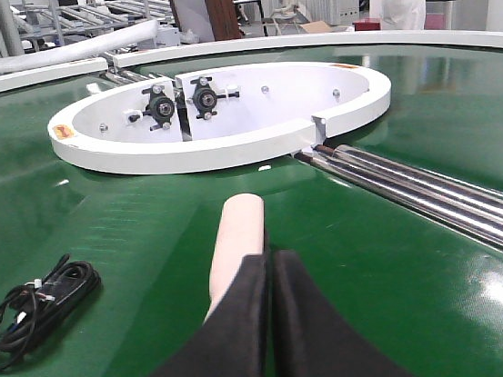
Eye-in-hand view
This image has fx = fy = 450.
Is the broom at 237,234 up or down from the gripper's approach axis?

Down

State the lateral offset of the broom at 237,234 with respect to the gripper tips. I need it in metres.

0.022 m to the left

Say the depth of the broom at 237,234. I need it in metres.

Around 0.363 m

